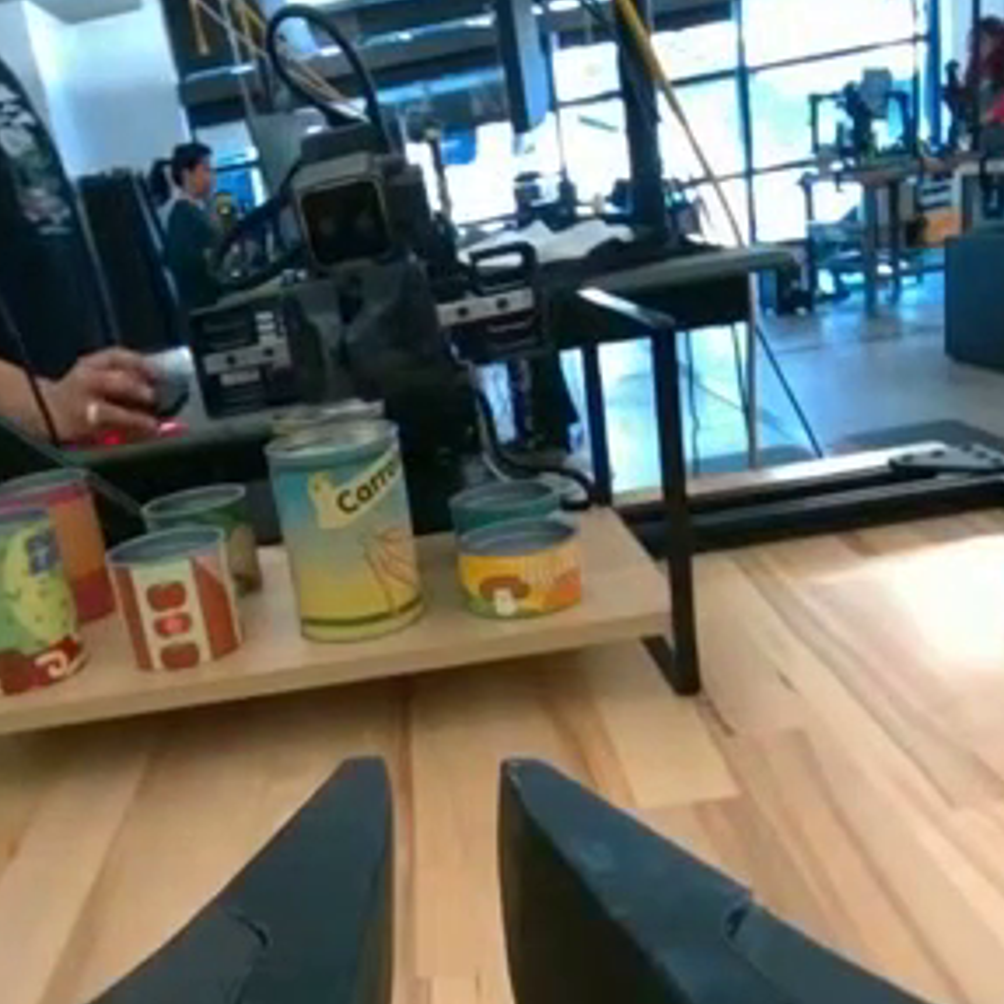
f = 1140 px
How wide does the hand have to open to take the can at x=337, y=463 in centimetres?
6.1 cm.
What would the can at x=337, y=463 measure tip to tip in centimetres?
10.6 cm.
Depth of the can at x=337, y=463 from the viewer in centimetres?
54.5 cm.
